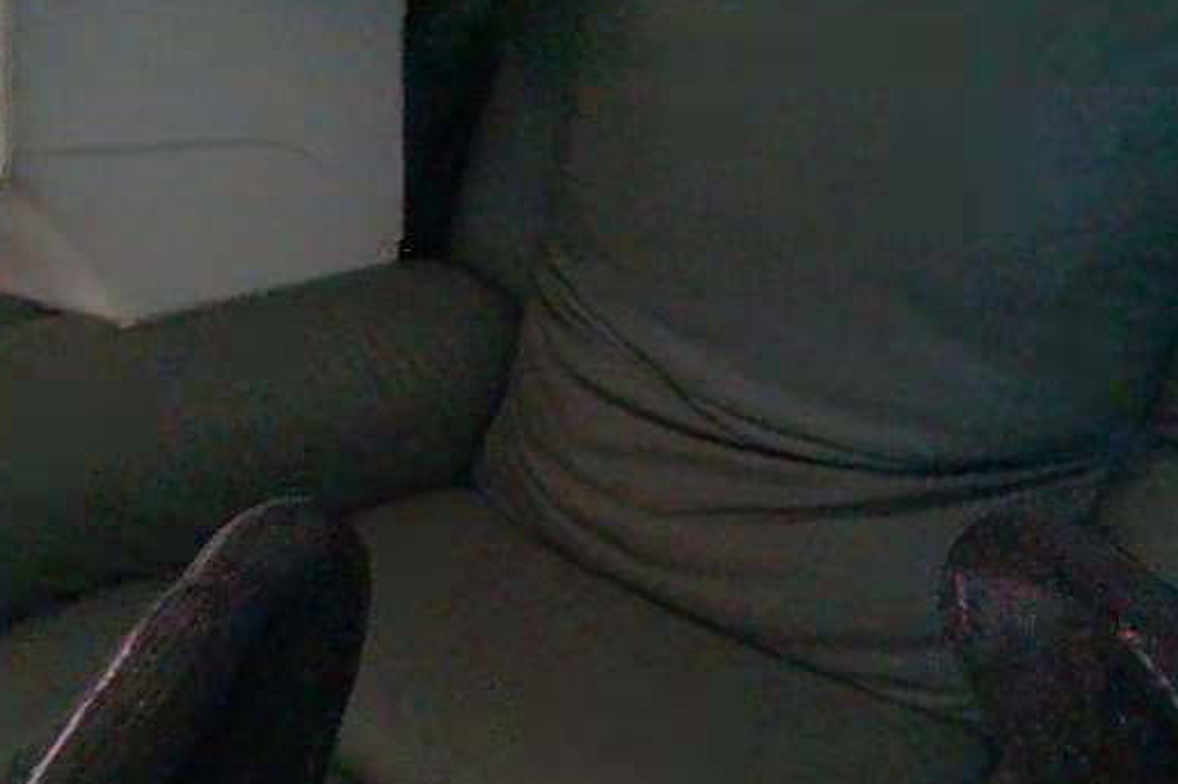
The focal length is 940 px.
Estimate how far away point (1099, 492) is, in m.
0.655
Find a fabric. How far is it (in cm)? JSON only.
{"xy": [874, 254], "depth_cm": 64.3}
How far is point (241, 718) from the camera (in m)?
0.068
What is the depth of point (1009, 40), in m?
0.586
